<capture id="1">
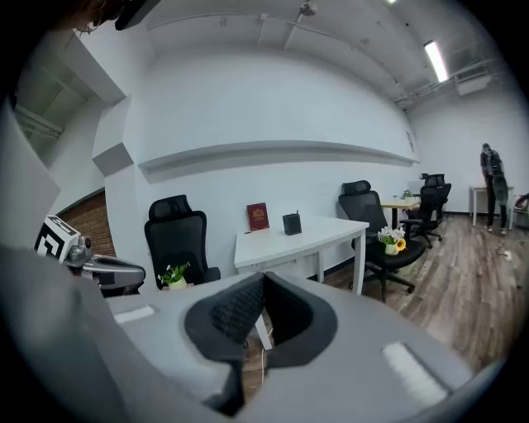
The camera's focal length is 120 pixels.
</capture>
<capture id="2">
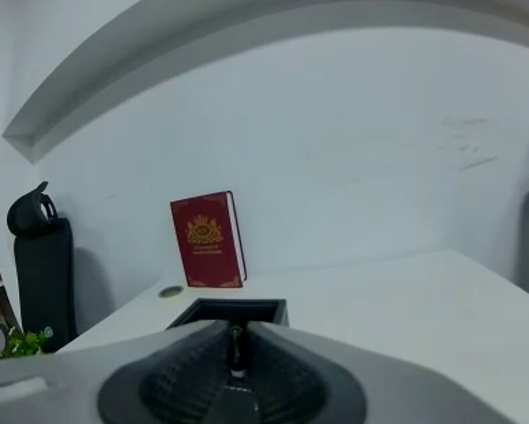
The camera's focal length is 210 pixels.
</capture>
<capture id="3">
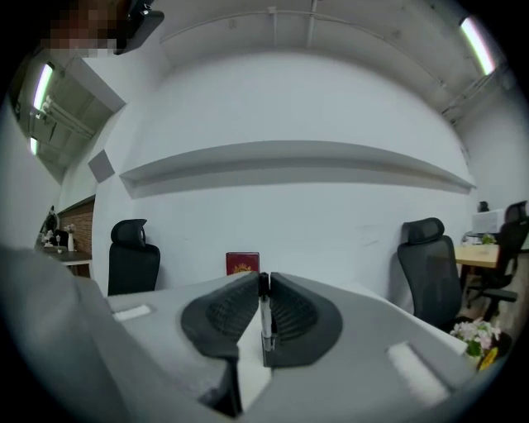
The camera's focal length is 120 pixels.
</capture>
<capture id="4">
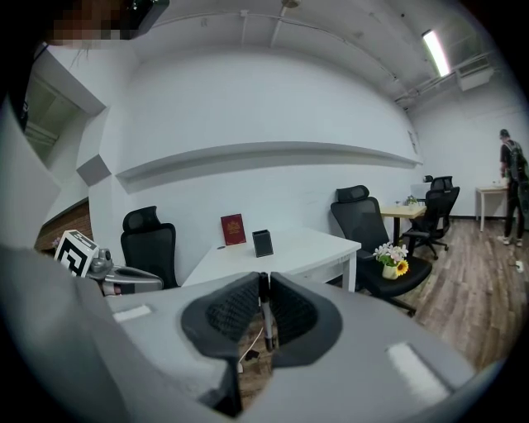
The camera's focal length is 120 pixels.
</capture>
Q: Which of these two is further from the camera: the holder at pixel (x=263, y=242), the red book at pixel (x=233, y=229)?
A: the red book
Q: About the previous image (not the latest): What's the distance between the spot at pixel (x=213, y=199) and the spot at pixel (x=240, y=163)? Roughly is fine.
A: 27 cm
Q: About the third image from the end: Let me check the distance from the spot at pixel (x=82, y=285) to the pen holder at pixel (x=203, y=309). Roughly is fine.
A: 88 cm
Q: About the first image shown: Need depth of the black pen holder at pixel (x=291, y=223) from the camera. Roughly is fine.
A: 74 cm
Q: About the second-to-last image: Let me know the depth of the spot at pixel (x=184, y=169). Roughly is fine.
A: 70 cm
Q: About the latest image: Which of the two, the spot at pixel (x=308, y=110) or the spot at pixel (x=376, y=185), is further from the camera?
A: the spot at pixel (x=376, y=185)
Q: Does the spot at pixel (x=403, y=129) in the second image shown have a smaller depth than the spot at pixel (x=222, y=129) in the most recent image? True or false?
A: true
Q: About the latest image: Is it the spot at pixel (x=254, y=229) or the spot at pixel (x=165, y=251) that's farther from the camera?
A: the spot at pixel (x=254, y=229)
